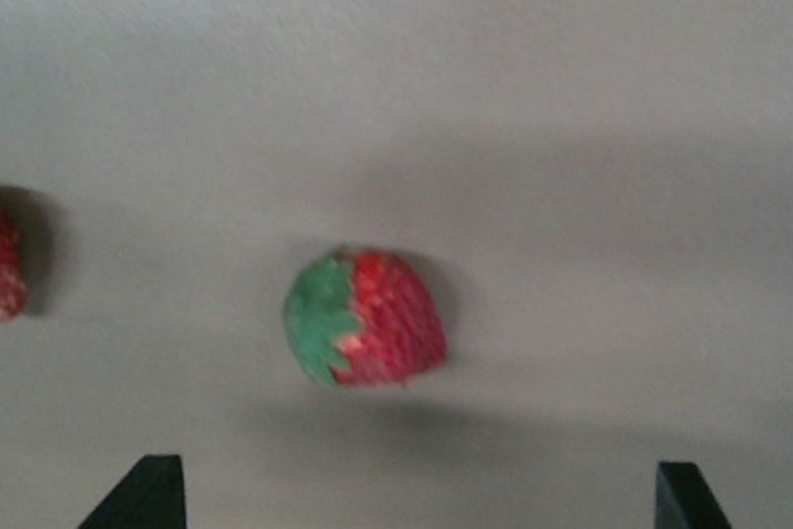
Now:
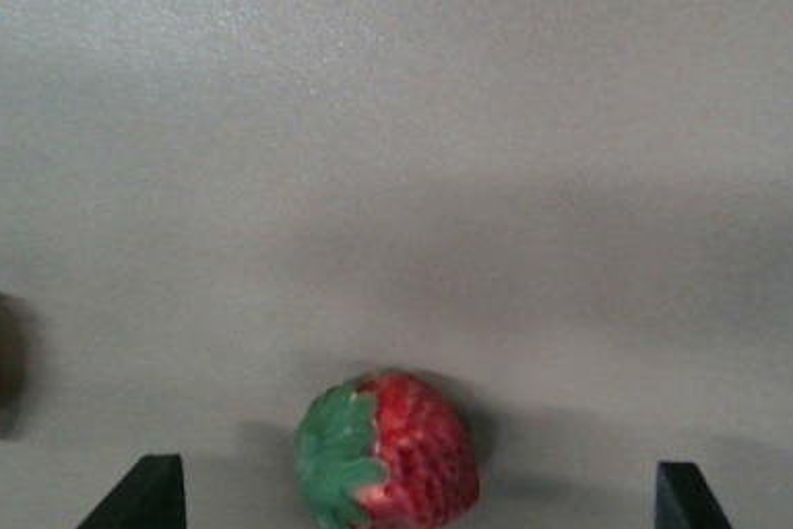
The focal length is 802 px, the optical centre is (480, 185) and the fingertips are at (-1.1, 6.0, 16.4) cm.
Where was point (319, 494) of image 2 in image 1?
[304, 344]
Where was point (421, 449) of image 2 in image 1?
[391, 307]
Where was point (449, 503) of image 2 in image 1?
[416, 354]
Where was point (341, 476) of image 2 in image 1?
[323, 327]
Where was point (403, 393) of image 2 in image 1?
[376, 261]
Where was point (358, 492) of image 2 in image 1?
[337, 341]
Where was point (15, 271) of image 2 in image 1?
[39, 170]
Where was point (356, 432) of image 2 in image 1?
[335, 292]
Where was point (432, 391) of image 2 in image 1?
[403, 264]
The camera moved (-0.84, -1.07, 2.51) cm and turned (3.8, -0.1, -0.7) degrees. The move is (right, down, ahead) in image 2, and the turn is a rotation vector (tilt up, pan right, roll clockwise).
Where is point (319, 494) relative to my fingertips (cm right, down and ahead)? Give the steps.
In image 1: (304, 344)
Lens distortion: small
With the camera's turn undone = (304, 344) rotated by (-3.8, 0.1, 0.7) degrees = (300, 398)
Shift in y = 398 - 494 = -96 px
Pixels from centre = 398 - 185 = 213 px
Depth = (focal length * move down - pixels from centre * move ahead) / shift = (802 * (-1.07) - 213 * 2.51) / (-96) = (-858.14 - 534.63) / (-96) = -1392.77 / (-96) = 14.5 cm
Right of the camera = (x - centre x) * depth / focal length = (319 - 480) * 14.5 / 802 = -2.9 cm
Down from the camera = (y - centre y) * depth / focal length = (494 - 185) * 14.5 / 802 = 5.6 cm
Offset = (right, down, depth) - fingertips = (-2.9, 5.6, 14.5) - (-1.1, 6.0, 16.4) = (-1.8, -0.4, -1.9) cm
Between the fingers? yes
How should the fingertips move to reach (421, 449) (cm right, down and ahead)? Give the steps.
In image 1: (391, 307)
Lens distortion: small
With the camera's turn undone = (391, 307) rotated by (-3.8, 0.1, 0.7) degrees = (389, 361)
Shift in y = 361 - 449 = -88 px
Pixels from centre = 361 - 185 = 176 px
Depth = (focal length * move down - pixels from centre * move ahead) / shift = (802 * (-1.07) - 176 * 2.51) / (-88) = (-858.14 - 441.76) / (-88) = -1299.9 / (-88) = 14.8 cm
Right of the camera = (x - centre x) * depth / focal length = (421 - 480) * 14.8 / 802 = -1.1 cm
Down from the camera = (y - centre y) * depth / focal length = (449 - 185) * 14.8 / 802 = 4.9 cm
Offset = (right, down, depth) - fingertips = (-1.1, 4.9, 14.8) - (-1.1, 6.0, 16.4) = (0.0, -1.1, -1.6) cm
Between the fingers? maybe
